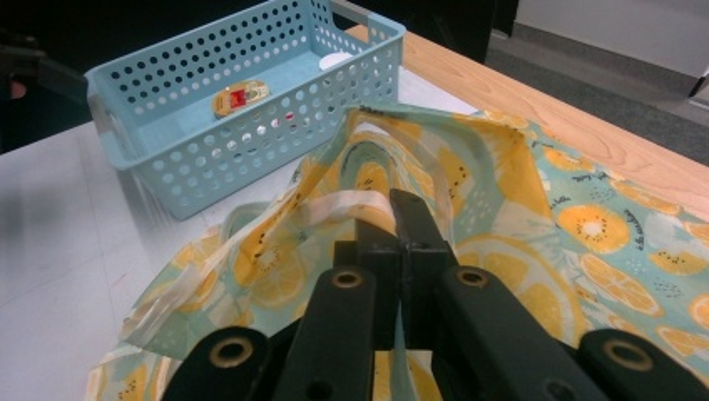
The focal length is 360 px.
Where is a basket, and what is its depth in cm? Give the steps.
Location: (196, 154)
Edge pixels: (108, 155), (401, 42)
Apparent size = √((401 − 108)² + (155 − 42)²) = 314 px
Actual size ≈ 28.2 cm
Distance from the camera = focal length × actual size ÷ apparent size = 360 × 28.2 ÷ 314 = 32.3 cm
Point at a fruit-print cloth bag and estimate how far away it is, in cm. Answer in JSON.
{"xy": [594, 249], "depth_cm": 26.4}
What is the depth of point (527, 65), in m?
1.558
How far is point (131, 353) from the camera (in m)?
0.246
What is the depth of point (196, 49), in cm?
44.3
